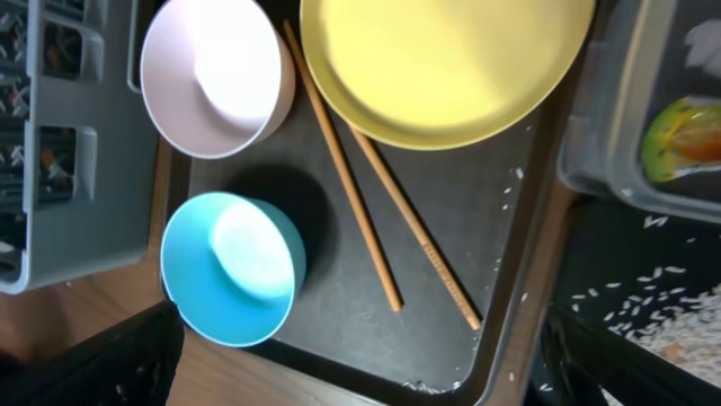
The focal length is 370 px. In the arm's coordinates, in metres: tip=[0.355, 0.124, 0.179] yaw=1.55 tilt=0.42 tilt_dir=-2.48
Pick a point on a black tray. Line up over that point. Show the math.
Black tray: pixel (409, 359)
Going straight down, the gripper lands at: (426, 223)
Error right in the picture: about -0.011 m
Error up in the picture: about -0.109 m
Picture right, in the arm's axes = (cos(yaw), sin(yaw)) = (cos(1.55), sin(1.55)) = (0.021, 1.000)
Picture up, in the arm's axes = (-sin(yaw), cos(yaw)) = (-1.000, 0.021)
Move = error right * picture right + error up * picture up = -0.011 * (0.021, 1.000) + (-0.109) * (-1.000, 0.021) = (0.109, -0.013) m
Target = tip + move = (0.355, 0.124) + (0.109, -0.013) = (0.464, 0.111) m
Length of the move = sqrt(0.109^2 + (-0.013)^2) = 0.110 m
Lined up before the move (within 0.02 m)? 0.110 >= 0.02, so no
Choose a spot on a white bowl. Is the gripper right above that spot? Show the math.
White bowl: pixel (216, 61)
Going straight down, the gripper lands at: (426, 223)
Error right in the picture: about -0.176 m
Error up in the picture: about 0.128 m
Picture right, in the arm's axes = (cos(yaw), sin(yaw)) = (cos(1.55), sin(1.55)) = (0.021, 1.000)
Picture up, in the arm's axes = (-sin(yaw), cos(yaw)) = (-1.000, 0.021)
Move = error right * picture right + error up * picture up = -0.176 * (0.021, 1.000) + 0.128 * (-1.000, 0.021) = (-0.132, -0.173) m
Target = tip + move = (0.355, 0.124) + (-0.132, -0.173) = (0.223, -0.049) m
Length of the move = sqrt((-0.132)^2 + (-0.173)^2) = 0.218 m
Lined up (within 0.02 m)? 0.218 >= 0.02, so no
